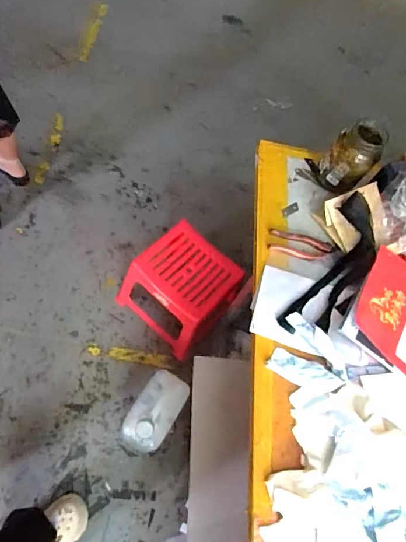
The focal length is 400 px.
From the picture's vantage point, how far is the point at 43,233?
142.5 centimetres

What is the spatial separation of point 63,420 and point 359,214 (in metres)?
0.96

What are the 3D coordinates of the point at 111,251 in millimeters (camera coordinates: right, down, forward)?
(-333, -68, 1459)

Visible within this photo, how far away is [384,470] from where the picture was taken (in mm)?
572

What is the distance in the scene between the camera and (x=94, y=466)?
111.2 cm

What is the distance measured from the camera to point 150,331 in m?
1.33

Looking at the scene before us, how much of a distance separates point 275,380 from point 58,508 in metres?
0.76

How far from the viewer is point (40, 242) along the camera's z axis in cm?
140.6

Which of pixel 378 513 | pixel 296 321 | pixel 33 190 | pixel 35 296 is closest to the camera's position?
pixel 378 513

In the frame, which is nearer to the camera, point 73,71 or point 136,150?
point 136,150

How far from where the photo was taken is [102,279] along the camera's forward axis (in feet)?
4.53

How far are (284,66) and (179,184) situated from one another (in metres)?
0.82

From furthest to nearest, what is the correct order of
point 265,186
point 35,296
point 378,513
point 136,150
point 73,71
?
1. point 73,71
2. point 136,150
3. point 35,296
4. point 265,186
5. point 378,513

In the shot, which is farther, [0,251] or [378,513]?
[0,251]

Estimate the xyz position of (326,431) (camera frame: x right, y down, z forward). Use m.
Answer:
(0.186, 0.243, 0.608)

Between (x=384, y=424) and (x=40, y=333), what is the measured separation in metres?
1.04

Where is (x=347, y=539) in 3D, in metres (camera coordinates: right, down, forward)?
(0.197, 0.365, 0.539)

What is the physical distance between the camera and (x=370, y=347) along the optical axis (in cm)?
64.4

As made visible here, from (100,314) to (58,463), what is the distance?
1.541ft

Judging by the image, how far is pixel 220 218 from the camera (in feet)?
5.28

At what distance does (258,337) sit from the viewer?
2.172ft

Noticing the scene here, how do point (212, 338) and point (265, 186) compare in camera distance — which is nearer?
point (265, 186)

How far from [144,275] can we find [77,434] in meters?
0.50
